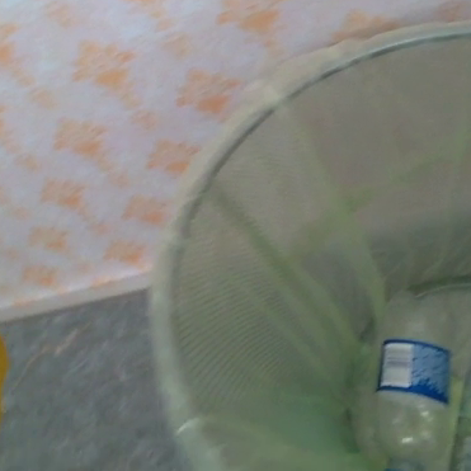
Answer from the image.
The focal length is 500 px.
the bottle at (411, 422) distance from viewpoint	14.7 inches
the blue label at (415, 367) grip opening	2.1 inches
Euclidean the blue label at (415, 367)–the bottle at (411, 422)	1.6 inches
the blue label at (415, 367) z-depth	15.3 inches
